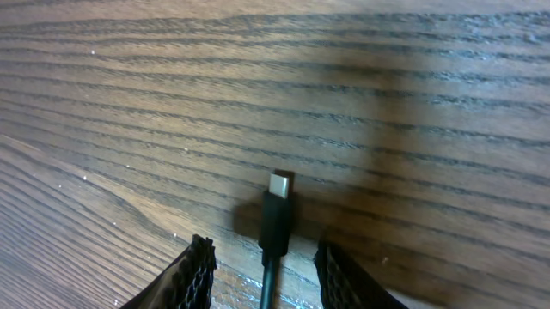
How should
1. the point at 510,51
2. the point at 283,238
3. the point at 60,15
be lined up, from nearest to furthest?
the point at 510,51
the point at 283,238
the point at 60,15

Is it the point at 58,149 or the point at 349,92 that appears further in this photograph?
the point at 58,149

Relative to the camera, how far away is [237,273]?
11.3 centimetres

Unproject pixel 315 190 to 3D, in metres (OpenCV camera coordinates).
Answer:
(0.015, 0.013, 0.096)

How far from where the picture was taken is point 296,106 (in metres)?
0.09

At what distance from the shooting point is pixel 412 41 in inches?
3.13

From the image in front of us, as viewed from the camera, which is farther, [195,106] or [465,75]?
[195,106]

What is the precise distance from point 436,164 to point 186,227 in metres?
0.10

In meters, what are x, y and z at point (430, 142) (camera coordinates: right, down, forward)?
(0.047, -0.003, 0.082)

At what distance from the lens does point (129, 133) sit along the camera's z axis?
4.71 inches

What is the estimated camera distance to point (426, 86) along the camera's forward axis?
0.08 m

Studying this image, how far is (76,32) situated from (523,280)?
0.19 metres

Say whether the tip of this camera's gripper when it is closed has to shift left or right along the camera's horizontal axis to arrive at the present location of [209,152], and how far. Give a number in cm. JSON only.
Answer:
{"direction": "left", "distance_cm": 2.4}

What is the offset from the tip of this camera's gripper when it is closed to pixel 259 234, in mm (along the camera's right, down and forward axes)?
(-4, -5, 8)

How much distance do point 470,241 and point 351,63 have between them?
6.4cm

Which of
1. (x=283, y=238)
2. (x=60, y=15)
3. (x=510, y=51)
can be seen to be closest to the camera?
(x=510, y=51)

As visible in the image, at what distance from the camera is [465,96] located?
77mm

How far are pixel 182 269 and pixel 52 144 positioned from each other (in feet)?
0.37

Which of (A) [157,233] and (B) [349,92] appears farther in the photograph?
(A) [157,233]

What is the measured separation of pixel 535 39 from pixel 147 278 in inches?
6.48

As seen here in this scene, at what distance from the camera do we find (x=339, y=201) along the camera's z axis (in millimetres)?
94

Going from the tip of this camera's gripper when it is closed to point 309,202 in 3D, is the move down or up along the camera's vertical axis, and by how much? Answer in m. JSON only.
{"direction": "up", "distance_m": 0.017}

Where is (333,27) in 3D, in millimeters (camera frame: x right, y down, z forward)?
(19, -39, 86)

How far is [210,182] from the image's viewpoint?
11.0 cm

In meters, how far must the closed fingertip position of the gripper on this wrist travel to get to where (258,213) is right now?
0.02

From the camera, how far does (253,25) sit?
0.09 metres

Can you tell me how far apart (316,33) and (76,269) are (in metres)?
0.17
